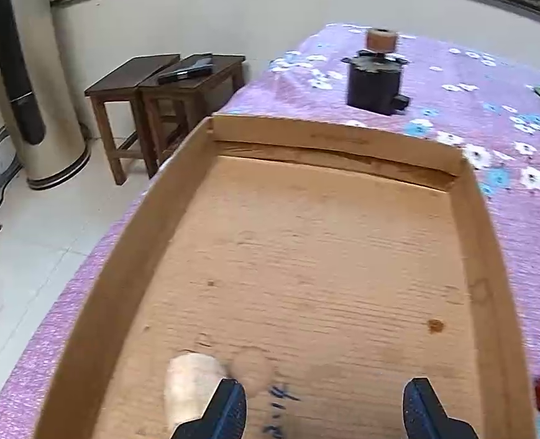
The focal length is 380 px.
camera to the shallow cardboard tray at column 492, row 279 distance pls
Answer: 19 centimetres
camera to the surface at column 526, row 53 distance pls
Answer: 105 centimetres
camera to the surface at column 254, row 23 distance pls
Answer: 136 centimetres
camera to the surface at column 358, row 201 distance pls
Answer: 27 centimetres
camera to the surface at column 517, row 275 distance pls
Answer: 22 centimetres
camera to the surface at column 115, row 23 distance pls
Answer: 150 centimetres
